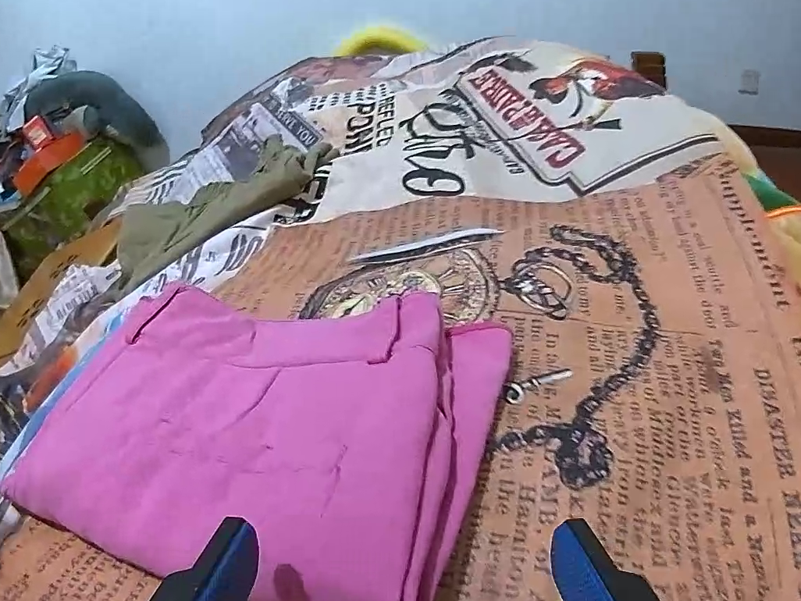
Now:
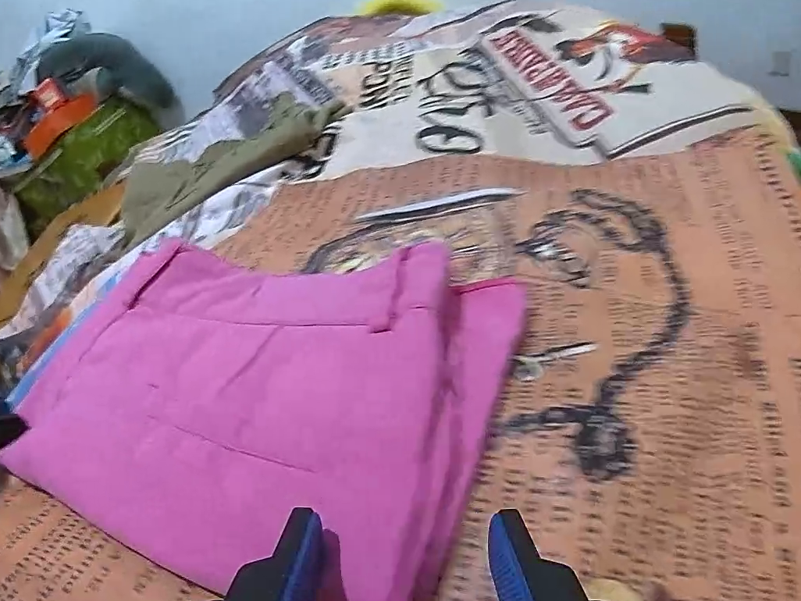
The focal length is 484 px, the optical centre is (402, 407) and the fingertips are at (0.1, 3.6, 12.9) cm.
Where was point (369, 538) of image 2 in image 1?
[384, 543]
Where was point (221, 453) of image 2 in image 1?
[230, 481]
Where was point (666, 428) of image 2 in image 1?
[639, 440]
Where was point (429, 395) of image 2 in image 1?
[426, 421]
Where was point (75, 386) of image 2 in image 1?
[83, 422]
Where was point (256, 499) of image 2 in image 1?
[265, 519]
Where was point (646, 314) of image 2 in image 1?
[619, 340]
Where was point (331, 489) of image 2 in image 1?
[336, 504]
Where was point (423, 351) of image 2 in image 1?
[421, 384]
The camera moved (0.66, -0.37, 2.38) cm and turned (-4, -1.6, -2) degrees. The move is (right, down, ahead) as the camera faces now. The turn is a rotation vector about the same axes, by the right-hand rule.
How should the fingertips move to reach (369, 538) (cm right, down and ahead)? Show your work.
In image 1: (384, 543)
Lens distortion: small
With the camera's turn undone = (384, 543) rotated by (4, 1.6, 2) degrees = (394, 507)
Shift in y = 507 − 538 = -31 px
Pixels from centre = 507 − 407 = 100 px
Depth = (focal length × move down − pixels from centre × move ahead) / shift = (484 × (-0.37) − 100 × 2.38) / (-31) = (-179.08 − 238) / (-31) = -417.08 / (-31) = 13.5 cm
Right of the camera = (x − centre x) × depth / focal length = (369 − 402) × 13.5 / 484 = -0.9 cm
Down from the camera = (y − centre y) × depth / focal length = (538 − 407) × 13.5 / 484 = 3.7 cm
Offset = (right, down, depth) − fingertips = (-0.9, 3.7, 13.5) − (0.1, 3.6, 12.9) = (-1.0, 0.1, 0.6) cm
Would closing now pinch that exact spot? maybe
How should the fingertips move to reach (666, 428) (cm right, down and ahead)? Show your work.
In image 1: (639, 440)
Lens distortion: too large to triangulate
Estimated depth ≈ 16.3 cm
Right of the camera ≈ 9.9 cm
Down from the camera ≈ 0.8 cm
Offset = (right, down, depth) − fingertips = (9.9, 0.8, 16.3) − (0.1, 3.6, 12.9) = (9.8, -2.8, 3.4) cm
Would closing now pinch that exact spot? no
